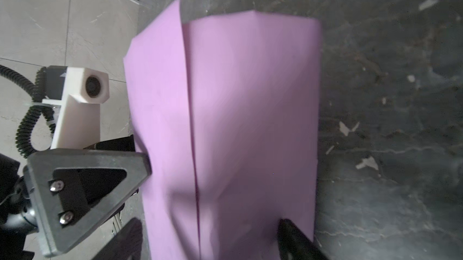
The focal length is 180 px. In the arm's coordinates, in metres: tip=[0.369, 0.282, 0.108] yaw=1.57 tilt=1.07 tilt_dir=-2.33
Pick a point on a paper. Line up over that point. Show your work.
Paper: pixel (222, 78)
Going straight down, the gripper lands at: (208, 226)
Gap right in the image ≈ 0.033 m
Gap up in the image ≈ 0.060 m
Image right, in the arm's axes = (cos(yaw), sin(yaw)) = (cos(1.57), sin(1.57)) = (0.001, 1.000)
Image up, in the arm's axes = (-sin(yaw), cos(yaw)) = (-1.000, 0.001)
Move = gap right * image right + gap up * image up = 0.033 * (0.001, 1.000) + 0.060 * (-1.000, 0.001) = (-0.060, 0.033) m
Goal = tip + move = (0.369, 0.282) + (-0.060, 0.033) = (0.309, 0.315) m
Distance to move = sqrt((-0.060)^2 + 0.033^2) = 0.068 m
Already lined up (within 0.02 m)? 0.068 >= 0.02, so no
